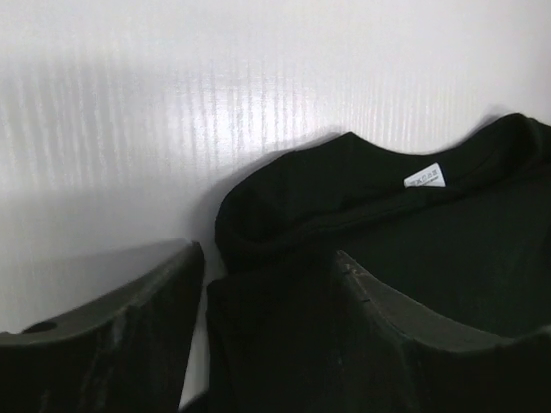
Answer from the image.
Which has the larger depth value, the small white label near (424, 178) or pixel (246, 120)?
The small white label near (424, 178)
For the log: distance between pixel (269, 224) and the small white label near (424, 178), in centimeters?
Approx. 9.5 centimeters
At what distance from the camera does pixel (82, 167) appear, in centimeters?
Approx. 12.9 centimeters
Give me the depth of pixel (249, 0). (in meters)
Approx. 0.149 meters
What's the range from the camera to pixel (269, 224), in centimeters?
Approx. 15.6 centimeters
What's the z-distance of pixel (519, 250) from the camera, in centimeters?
Approx. 23.4 centimeters
